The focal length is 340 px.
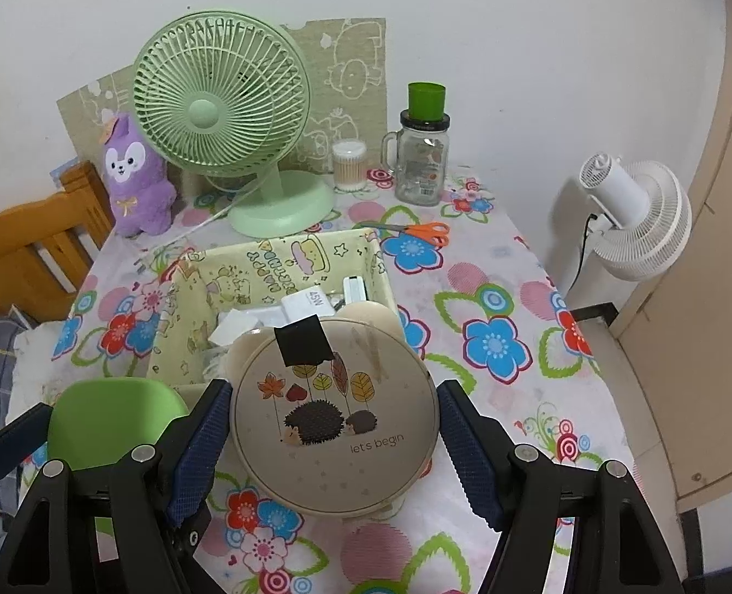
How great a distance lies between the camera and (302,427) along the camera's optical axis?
10.6 cm

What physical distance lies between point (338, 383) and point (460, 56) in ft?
1.934

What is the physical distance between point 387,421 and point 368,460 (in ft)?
0.048

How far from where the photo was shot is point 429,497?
245 millimetres

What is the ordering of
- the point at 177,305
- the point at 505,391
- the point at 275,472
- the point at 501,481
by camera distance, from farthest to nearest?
1. the point at 505,391
2. the point at 177,305
3. the point at 275,472
4. the point at 501,481

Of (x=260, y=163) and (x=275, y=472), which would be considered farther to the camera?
(x=260, y=163)

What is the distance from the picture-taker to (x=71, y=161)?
16.78 inches

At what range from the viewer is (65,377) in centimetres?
30.2

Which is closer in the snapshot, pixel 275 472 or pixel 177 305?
pixel 275 472

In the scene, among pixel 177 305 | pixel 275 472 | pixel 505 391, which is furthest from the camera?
pixel 505 391

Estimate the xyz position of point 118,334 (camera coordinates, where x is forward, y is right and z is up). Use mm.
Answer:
(352, -324, -50)

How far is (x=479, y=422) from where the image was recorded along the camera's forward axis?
0.296 feet

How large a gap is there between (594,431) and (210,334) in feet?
1.380

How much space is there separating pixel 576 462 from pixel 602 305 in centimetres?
127.8

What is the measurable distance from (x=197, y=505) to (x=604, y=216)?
0.781m

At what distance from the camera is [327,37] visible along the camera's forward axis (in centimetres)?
40.8

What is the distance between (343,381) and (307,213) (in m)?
0.403

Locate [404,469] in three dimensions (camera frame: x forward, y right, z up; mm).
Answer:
(102, 14, -58)

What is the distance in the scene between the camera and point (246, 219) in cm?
47.5

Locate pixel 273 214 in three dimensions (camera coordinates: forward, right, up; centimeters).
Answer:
(47.2, -13.5, 12.3)

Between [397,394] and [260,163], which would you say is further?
[260,163]

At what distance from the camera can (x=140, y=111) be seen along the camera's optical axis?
0.936ft

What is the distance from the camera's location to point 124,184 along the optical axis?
415 millimetres
